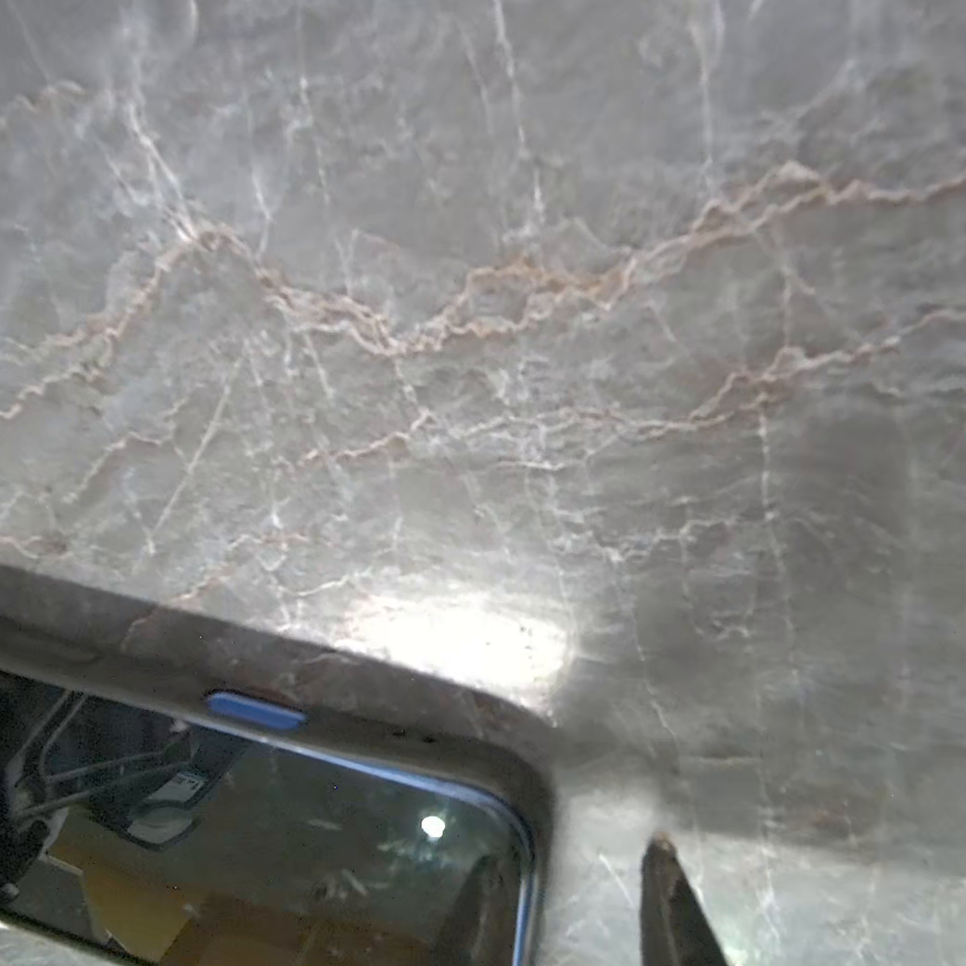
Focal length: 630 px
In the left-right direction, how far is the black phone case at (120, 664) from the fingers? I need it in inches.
Left 3.3in.
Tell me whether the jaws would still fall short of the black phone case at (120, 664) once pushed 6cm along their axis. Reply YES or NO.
NO.
